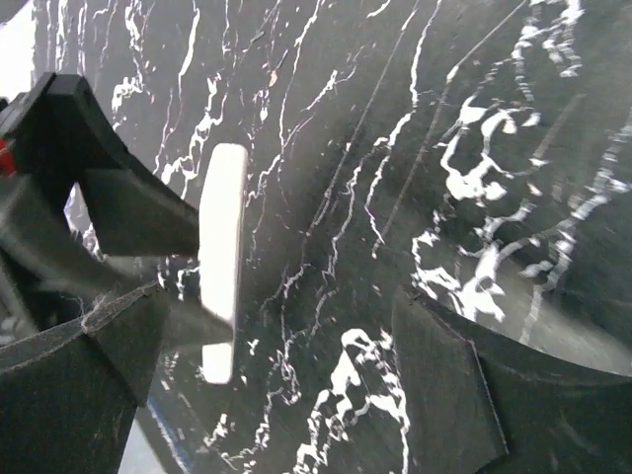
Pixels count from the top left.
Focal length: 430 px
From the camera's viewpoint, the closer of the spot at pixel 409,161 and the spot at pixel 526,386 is the spot at pixel 526,386.
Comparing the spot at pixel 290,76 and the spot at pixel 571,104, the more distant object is the spot at pixel 290,76.
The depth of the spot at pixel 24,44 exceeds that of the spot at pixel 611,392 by 49.3 cm.
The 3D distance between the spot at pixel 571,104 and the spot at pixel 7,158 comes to 20.4 cm.
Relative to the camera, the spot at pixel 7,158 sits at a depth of 14.7 cm.
